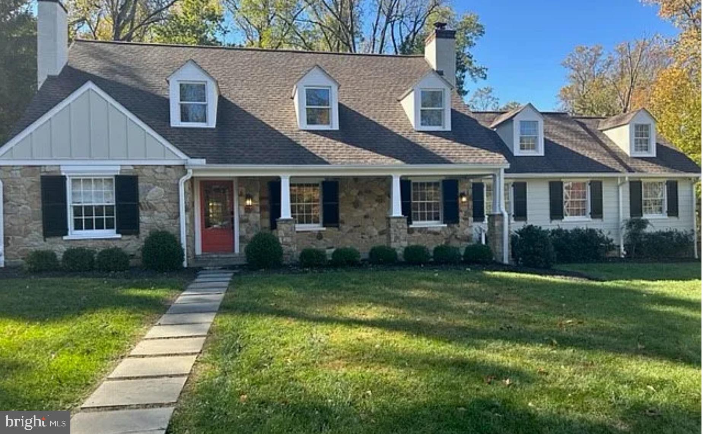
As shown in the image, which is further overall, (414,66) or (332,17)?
(332,17)

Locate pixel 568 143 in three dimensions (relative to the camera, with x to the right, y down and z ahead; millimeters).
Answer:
(7839, -2650, 18281)

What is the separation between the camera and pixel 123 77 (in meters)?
13.9

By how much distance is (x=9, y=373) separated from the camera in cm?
452

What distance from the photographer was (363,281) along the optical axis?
948 cm

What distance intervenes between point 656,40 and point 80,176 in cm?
3299

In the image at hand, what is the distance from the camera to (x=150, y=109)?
43.3ft

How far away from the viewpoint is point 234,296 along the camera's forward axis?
803 cm

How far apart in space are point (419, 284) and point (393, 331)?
11.3 feet

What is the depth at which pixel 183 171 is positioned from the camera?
12.0 meters

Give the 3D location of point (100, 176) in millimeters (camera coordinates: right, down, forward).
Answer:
(-5848, -934, 11758)

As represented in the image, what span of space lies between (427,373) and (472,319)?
229 centimetres

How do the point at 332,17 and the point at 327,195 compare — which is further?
the point at 332,17

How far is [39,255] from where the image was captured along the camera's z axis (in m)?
11.0

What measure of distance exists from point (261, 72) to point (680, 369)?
45.3 feet

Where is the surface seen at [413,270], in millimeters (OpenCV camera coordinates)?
(1377, 1199, 11258)

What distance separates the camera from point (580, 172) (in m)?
16.9

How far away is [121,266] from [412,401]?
9199 millimetres

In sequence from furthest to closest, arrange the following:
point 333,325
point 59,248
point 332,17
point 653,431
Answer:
point 332,17 → point 59,248 → point 333,325 → point 653,431

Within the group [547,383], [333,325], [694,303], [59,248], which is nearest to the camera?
[547,383]

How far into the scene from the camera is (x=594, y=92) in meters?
33.3

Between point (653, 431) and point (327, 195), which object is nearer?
point (653, 431)

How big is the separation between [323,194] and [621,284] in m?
7.74
